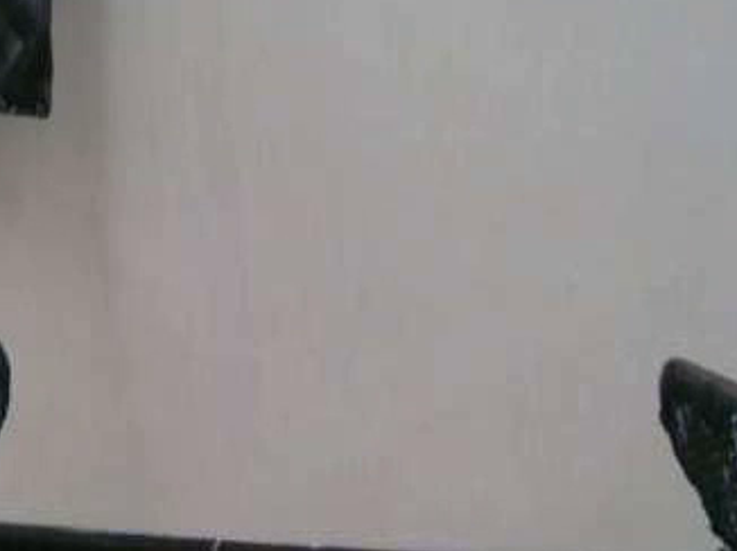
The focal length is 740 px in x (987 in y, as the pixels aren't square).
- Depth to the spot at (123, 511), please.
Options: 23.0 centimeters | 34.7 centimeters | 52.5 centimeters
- 52.5 centimeters
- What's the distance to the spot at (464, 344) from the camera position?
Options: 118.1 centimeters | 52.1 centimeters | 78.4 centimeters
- 52.1 centimeters
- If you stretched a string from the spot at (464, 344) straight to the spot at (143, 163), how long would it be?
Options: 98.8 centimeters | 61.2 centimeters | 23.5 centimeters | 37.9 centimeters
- 23.5 centimeters
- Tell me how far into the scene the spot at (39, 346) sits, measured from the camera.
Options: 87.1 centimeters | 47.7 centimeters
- 47.7 centimeters
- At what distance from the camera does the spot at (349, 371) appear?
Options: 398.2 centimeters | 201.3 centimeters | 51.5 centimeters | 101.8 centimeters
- 51.5 centimeters
